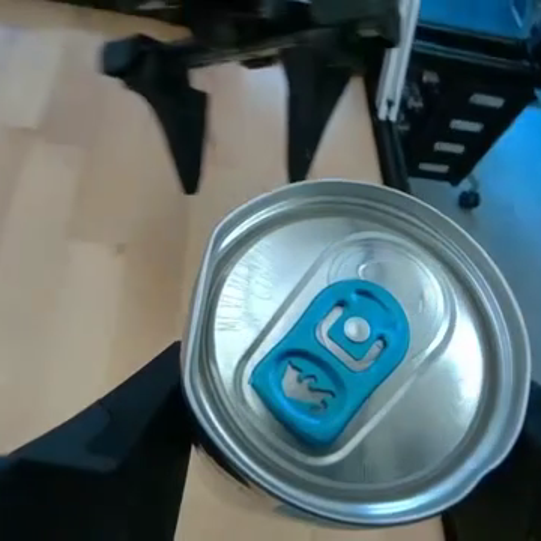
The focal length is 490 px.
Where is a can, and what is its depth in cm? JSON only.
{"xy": [356, 370], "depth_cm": 8.1}
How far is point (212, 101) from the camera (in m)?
0.493
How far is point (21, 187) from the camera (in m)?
0.398
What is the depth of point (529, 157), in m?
1.835
